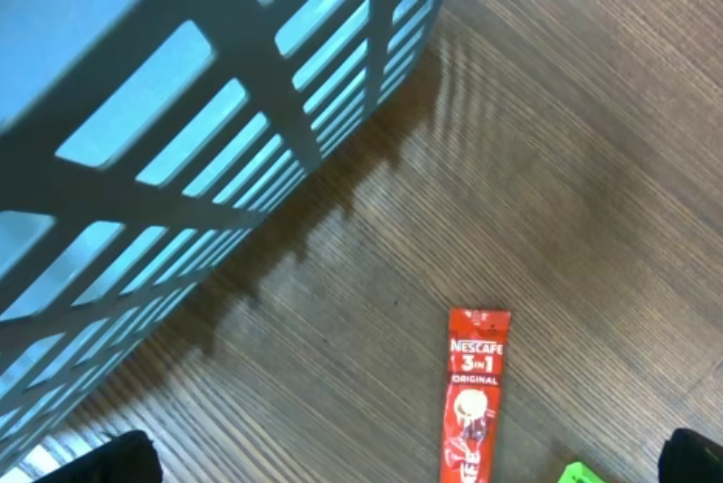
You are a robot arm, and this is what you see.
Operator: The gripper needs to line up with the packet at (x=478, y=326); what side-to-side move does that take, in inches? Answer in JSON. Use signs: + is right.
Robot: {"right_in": 1.5}
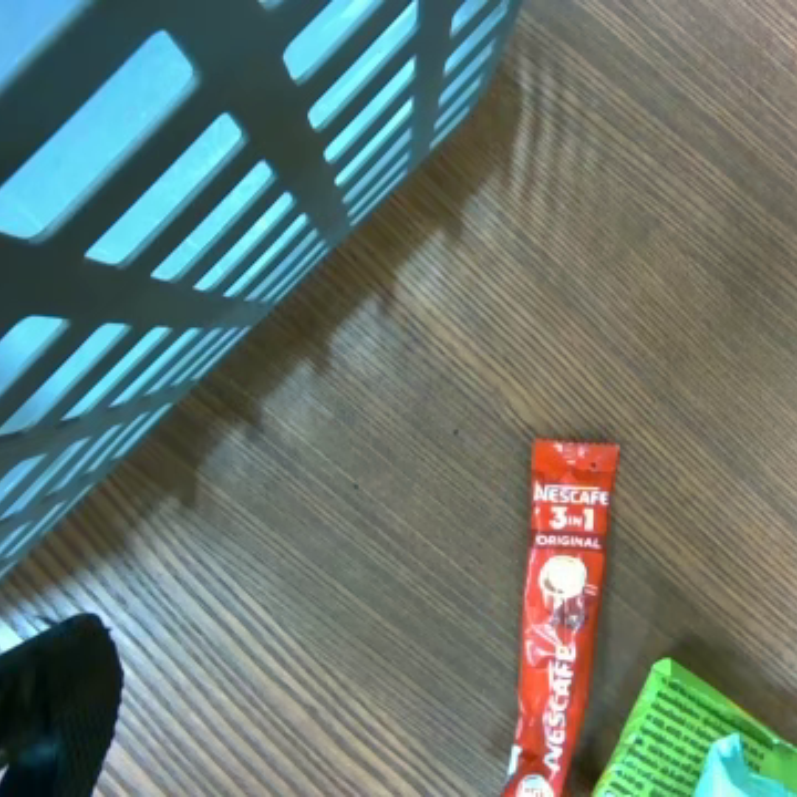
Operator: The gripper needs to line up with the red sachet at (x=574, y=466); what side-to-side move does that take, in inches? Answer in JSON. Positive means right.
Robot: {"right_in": 1.5}
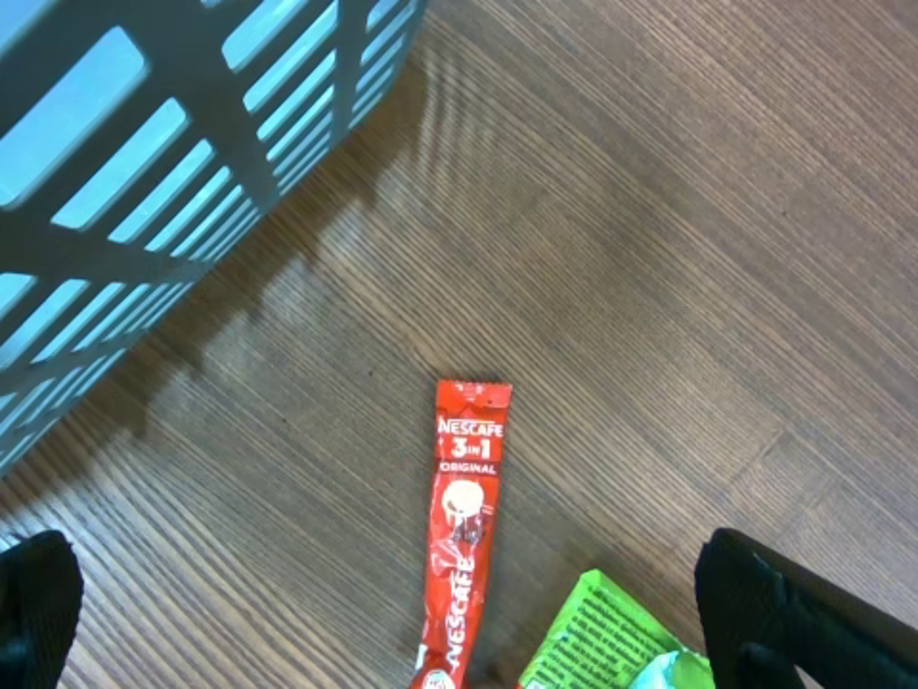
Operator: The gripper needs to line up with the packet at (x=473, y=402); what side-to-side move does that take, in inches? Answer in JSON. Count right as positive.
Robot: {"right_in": 1.5}
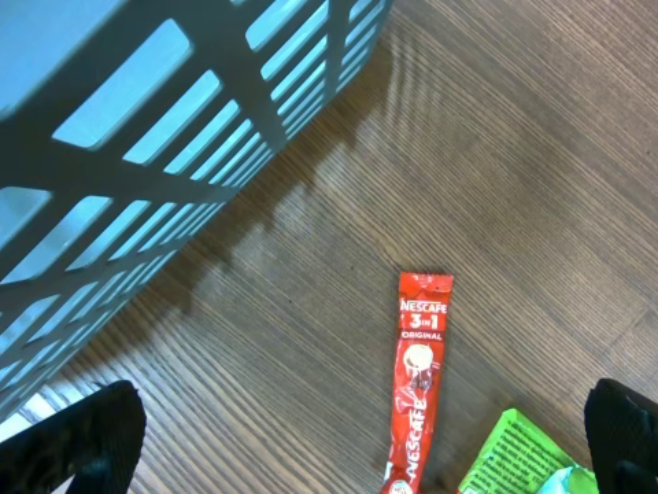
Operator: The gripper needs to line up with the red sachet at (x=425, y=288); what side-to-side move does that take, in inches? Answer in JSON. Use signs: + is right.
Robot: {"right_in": 1.5}
